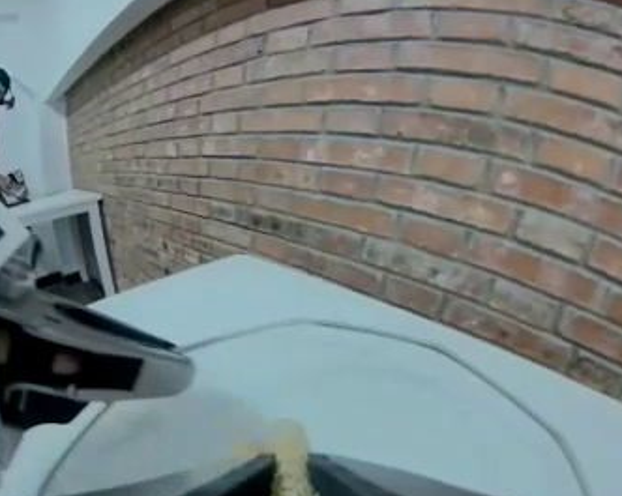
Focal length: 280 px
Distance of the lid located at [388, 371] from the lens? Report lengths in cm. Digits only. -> 28.6
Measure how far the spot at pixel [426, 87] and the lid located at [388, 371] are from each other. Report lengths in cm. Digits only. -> 44.1
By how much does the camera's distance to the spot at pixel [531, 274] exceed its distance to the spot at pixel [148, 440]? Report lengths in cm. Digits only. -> 21.3
